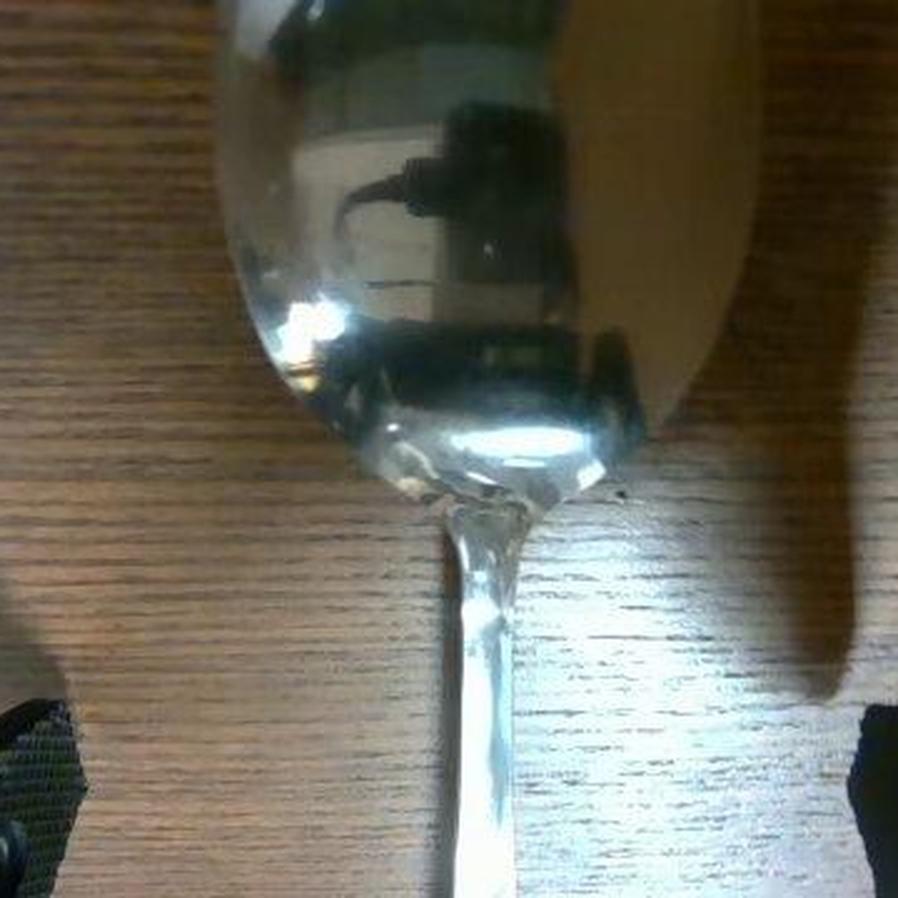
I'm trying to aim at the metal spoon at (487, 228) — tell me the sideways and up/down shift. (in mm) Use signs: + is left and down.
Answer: -3, -60
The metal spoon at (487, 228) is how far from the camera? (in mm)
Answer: 62
